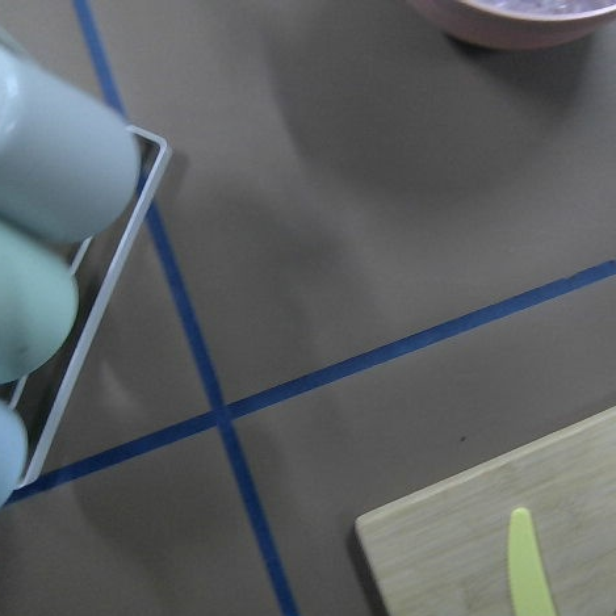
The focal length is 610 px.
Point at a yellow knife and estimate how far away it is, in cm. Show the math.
Location: (533, 610)
Opposite edges: (508, 576), (543, 568)
Apparent size = sqrt((543 - 508)**2 + (576 - 568)**2) = 36 px
Physical size ~ 2.1 cm
Distance from the camera = focal length * physical size / apparent size = 610 * 2.1 / 36 = 35.6 cm
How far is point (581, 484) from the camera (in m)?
0.368
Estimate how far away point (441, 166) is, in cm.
39.7
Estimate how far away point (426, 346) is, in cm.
39.0
